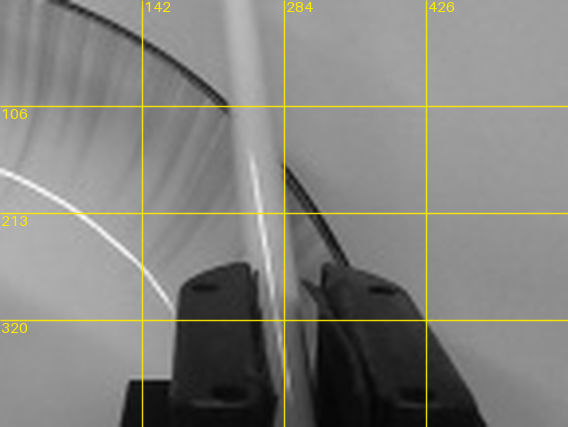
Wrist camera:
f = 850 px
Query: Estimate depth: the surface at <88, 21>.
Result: 13.3 cm
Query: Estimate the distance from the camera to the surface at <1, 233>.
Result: 14.0 cm
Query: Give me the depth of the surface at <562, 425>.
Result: 13.9 cm
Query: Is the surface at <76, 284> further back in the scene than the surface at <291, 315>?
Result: yes
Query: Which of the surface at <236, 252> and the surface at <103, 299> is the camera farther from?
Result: the surface at <103, 299>
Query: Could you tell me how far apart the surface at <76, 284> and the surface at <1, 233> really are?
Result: 1.6 cm
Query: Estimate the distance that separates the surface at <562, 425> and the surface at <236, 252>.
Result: 6.5 cm
